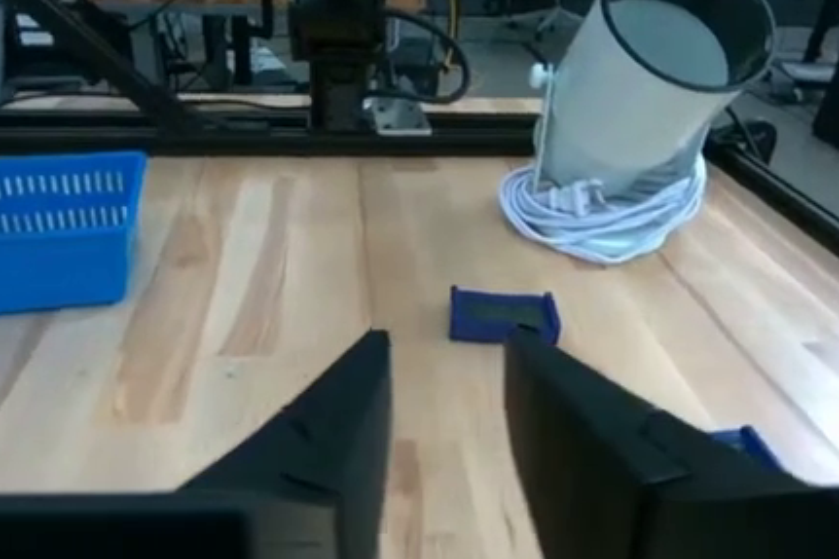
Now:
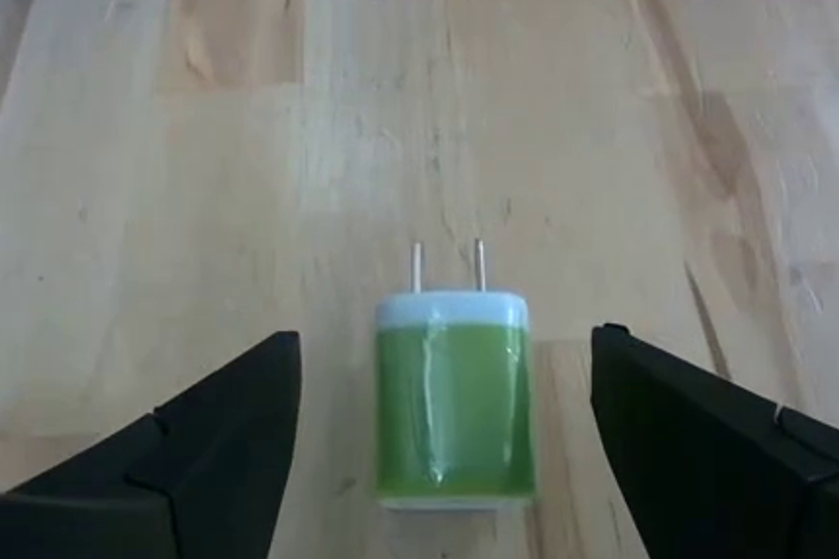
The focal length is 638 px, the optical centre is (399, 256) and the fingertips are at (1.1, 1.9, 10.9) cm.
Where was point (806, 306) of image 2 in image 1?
[435, 556]
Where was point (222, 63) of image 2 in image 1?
[134, 409]
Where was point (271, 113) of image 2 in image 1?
[156, 439]
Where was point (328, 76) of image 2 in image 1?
[195, 419]
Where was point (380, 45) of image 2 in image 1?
[230, 404]
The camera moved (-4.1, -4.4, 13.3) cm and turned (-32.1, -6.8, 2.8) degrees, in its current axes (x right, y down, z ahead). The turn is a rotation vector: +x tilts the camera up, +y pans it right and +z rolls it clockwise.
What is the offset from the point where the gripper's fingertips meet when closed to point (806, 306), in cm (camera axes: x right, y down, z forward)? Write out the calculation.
Same point in image 1: (435, 556)
Lens distortion: small
Without the rotation = (435, 556) rotated by (32.1, 6.8, -2.8) degrees = (512, 176)
Shift in x = 512 − 806 = -294 px
Pixels from centre = 512 − 399 = 113 px
Depth = (focal length × move right − pixels from centre × move ahead) / shift = (638 × (-4.1) − 113 × 13.3) / (-294) = (-2615.8 − 1502.9) / (-294) = -4118.7 / (-294) = 14.0 cm
Right of the camera ≈ 9.1 cm
Down from the camera ≈ 1.1 cm
From the fingertips = (right, down, depth) − fingertips = (9.1, 1.1, 14.0) − (1.1, 1.9, 10.9) = (8.0, -0.8, 3.1) cm
Between the fingers? no
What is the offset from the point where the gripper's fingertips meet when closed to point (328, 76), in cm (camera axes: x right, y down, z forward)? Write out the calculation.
Same point in image 1: (195, 419)
Lens distortion: small
Without the rotation = (195, 419) rotated by (32.1, 6.8, -2.8) degrees = (274, 60)
Shift in x = 274 − 328 = -54 px
Pixels from centre = 274 − 399 = -125 px
Depth = (focal length × move right − pixels from centre × move ahead) / shift = (638 × (-4.1) − (-125) × 13.3) / (-54) = (-2615.8 − (-1662.5)) / (-54) = -953.3 / (-54) = 17.7 cm
Right of the camera = (x − centre x) × depth / focal length = (328 − 399) × 17.7 / 638 = -2.0 cm
Down from the camera = (y − centre y) × depth / focal length = (76 − 256) × 17.7 / 638 = -5.0 cm
From the fingertips = (right, down, depth) − fingertips = (-2.0, -5.0, 17.7) − (1.1, 1.9, 10.9) = (-3.1, -6.9, 6.8) cm
Between the fingers? no
